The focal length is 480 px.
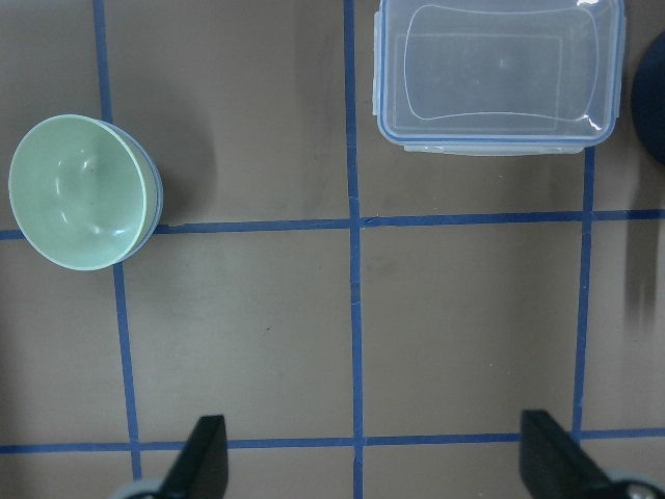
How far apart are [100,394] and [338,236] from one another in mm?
311

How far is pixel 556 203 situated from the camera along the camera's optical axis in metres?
0.491

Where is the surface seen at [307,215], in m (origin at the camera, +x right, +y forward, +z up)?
(-0.033, 0.494, 0.031)

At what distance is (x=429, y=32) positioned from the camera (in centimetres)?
41.7

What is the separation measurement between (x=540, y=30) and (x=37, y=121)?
0.494m

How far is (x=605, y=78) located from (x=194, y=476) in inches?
17.14

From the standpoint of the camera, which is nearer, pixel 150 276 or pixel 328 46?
pixel 328 46

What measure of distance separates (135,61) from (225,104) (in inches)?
3.84

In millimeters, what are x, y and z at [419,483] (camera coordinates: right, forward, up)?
(89, 533, -264)

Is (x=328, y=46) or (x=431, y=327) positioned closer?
(x=328, y=46)

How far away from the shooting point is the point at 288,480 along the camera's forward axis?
0.533 m

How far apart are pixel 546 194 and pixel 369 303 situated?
212mm

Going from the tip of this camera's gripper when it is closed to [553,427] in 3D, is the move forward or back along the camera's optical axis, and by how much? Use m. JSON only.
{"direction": "back", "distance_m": 0.028}

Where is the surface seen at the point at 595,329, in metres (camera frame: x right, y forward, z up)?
(0.272, 0.507, -0.088)

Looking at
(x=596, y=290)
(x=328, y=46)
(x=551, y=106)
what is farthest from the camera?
(x=596, y=290)

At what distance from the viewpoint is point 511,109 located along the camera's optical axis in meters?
0.424

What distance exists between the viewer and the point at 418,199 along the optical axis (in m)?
0.491

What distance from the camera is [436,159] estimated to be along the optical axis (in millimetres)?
486

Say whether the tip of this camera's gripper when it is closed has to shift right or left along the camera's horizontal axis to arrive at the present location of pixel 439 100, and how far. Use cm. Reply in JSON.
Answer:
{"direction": "right", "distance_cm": 7.7}

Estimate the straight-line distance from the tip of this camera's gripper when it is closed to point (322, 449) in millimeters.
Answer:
404

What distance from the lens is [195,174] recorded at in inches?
19.25

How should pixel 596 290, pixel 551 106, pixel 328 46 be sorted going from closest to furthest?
pixel 551 106
pixel 328 46
pixel 596 290

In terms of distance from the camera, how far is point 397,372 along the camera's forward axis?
20.30 inches

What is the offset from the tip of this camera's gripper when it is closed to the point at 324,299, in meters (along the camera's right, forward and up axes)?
(-0.026, 0.346, 0.004)

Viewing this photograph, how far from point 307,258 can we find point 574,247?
0.908 feet

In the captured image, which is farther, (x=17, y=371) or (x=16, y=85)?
(x=17, y=371)

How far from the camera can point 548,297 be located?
1.651ft
